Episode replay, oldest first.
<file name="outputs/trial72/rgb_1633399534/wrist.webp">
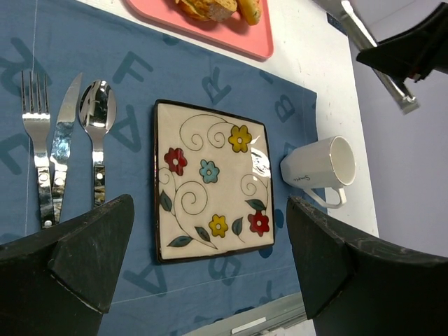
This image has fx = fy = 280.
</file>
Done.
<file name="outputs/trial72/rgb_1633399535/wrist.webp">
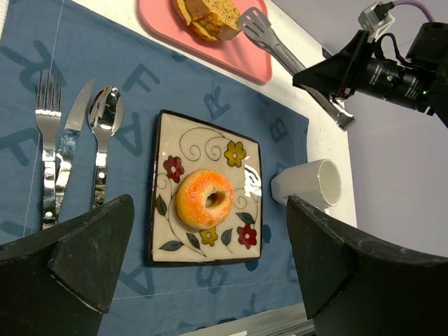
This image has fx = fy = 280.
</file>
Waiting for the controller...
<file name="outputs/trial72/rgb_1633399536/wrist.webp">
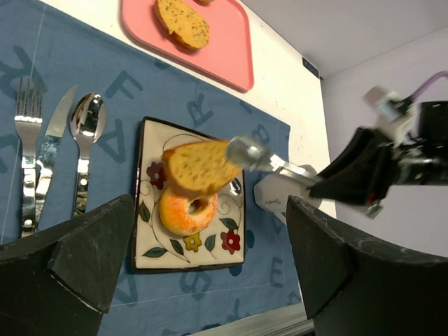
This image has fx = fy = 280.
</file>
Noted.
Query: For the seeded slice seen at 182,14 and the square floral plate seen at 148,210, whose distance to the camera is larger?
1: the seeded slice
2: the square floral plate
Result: 1
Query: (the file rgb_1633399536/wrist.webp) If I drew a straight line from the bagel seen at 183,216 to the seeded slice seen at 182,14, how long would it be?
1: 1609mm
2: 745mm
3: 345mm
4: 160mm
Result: 3
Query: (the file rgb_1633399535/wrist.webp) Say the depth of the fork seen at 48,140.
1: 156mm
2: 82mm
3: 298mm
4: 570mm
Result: 3
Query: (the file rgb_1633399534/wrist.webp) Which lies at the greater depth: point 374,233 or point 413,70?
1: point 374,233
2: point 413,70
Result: 1
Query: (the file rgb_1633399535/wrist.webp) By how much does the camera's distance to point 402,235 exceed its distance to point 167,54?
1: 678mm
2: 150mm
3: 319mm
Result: 3
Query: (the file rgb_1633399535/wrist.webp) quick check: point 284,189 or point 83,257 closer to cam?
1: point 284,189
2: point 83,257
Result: 2
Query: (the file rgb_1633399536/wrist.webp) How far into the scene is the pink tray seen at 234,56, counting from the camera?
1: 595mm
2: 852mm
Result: 1
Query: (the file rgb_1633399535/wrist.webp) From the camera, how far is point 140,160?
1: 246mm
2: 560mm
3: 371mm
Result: 3
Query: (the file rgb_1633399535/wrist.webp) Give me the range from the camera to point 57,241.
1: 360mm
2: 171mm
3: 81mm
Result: 3
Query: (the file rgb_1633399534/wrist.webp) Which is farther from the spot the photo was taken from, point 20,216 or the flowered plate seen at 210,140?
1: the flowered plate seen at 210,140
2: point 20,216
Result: 1
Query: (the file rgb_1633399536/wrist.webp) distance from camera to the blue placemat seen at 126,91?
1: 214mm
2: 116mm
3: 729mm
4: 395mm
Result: 4
